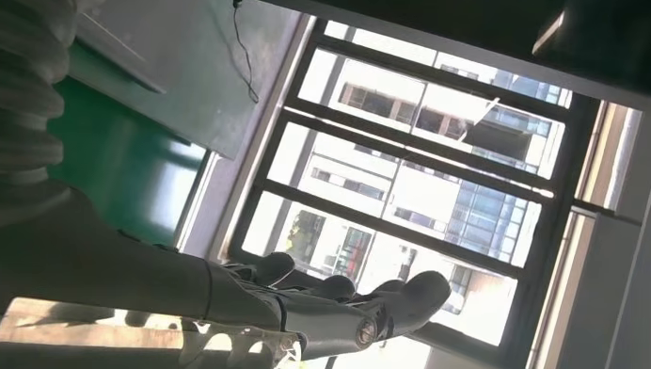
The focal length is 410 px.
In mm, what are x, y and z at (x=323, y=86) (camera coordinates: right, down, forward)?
(-14, -722, 2976)

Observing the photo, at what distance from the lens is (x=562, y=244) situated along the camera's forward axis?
2360 millimetres

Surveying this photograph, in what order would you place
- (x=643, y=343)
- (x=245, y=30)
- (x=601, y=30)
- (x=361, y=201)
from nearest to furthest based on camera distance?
(x=601, y=30) < (x=245, y=30) < (x=643, y=343) < (x=361, y=201)

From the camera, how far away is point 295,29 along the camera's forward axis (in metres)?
2.993

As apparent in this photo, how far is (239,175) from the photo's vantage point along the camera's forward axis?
2.841 meters

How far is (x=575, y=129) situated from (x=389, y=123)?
118.1 cm

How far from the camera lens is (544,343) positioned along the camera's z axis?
2.280 m

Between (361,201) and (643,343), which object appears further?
(361,201)

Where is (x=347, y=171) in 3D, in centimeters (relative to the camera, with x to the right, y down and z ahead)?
(15.6, -8.8, 281.6)

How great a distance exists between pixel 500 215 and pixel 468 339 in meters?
0.793

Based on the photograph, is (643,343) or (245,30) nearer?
(245,30)

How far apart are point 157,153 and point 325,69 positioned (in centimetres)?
250.2

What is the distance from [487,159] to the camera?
2.614m

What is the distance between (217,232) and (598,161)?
8.118 ft

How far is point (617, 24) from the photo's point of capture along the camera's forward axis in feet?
1.283

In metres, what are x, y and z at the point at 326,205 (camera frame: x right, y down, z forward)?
(0.013, 0.146, 2.806)

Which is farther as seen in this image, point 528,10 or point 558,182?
point 558,182

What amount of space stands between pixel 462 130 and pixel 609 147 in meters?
0.876

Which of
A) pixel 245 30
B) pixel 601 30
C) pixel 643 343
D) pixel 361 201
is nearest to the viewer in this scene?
pixel 601 30

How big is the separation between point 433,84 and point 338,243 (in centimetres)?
128.1

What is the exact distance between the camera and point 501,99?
2.661 metres

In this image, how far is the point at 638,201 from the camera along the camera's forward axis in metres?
2.236

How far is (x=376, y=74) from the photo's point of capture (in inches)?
114.03
